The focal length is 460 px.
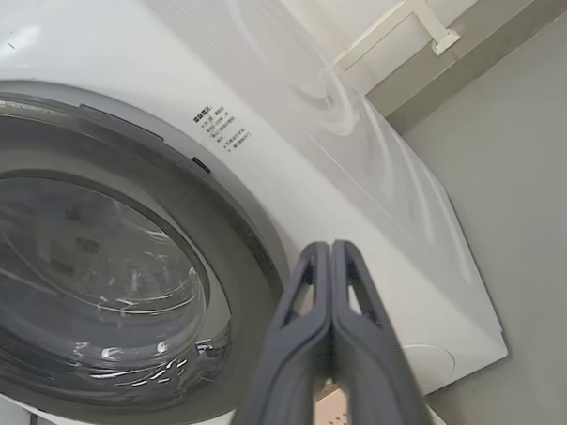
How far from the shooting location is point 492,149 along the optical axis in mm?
871

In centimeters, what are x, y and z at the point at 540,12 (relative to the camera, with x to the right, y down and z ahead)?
(58.3, -45.4, 97.8)

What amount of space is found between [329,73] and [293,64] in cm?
12.4

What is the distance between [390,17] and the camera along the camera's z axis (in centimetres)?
108.9

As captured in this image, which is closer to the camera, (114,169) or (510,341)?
(114,169)

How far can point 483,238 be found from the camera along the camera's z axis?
740mm

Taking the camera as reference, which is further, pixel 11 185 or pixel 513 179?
pixel 513 179

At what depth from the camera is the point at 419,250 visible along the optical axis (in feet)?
1.70

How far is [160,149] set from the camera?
39.0 cm

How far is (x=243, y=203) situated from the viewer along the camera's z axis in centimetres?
43.0

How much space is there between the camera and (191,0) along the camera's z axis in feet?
1.45

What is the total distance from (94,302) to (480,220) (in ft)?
2.01

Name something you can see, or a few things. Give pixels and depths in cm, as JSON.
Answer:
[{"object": "machine", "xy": [317, 125], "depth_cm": 50.2}]

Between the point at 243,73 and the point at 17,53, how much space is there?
0.630 ft

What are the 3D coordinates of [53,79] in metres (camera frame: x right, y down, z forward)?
(-0.201, -0.117, 0.406)

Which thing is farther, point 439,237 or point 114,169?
point 439,237

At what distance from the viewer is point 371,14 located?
3.814ft

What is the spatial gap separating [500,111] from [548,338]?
0.53 meters
